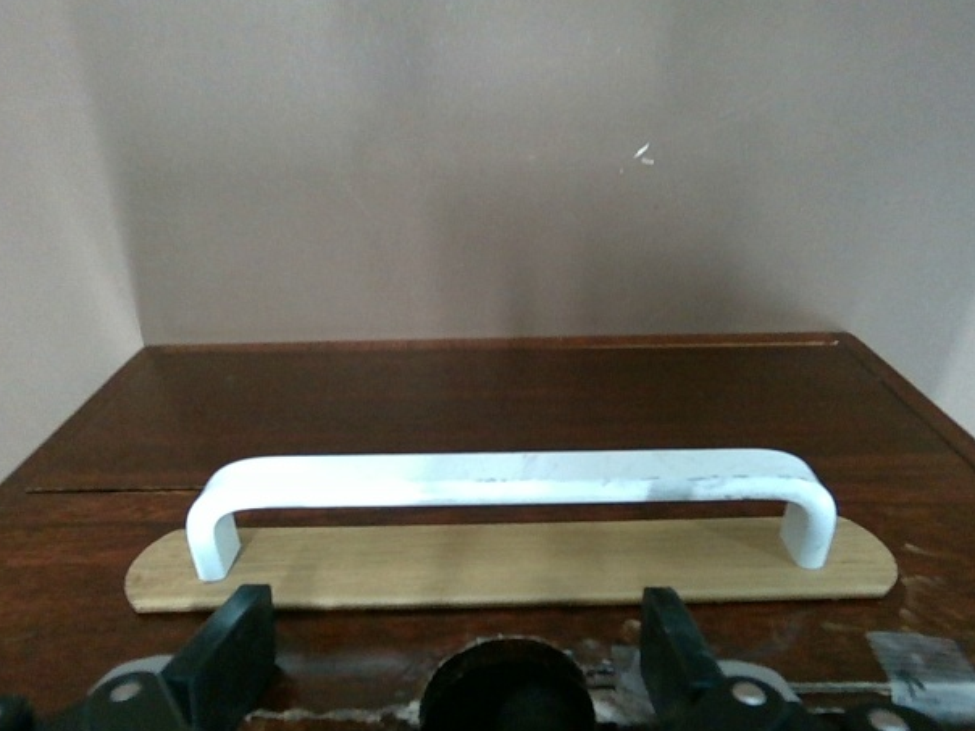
Measured at the fingertips, my distance to the handle is 0.062m.
